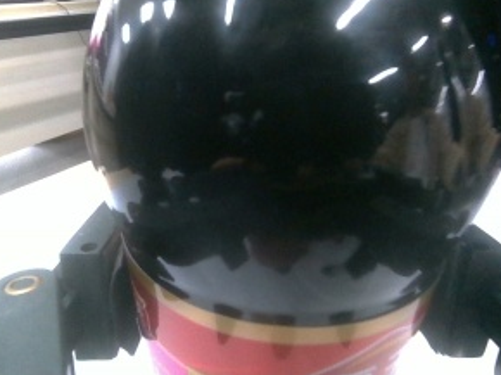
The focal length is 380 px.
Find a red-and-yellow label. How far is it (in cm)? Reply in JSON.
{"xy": [218, 351], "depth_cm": 6.7}
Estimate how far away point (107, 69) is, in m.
0.054
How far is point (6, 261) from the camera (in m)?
0.271
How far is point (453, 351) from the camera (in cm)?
7.9
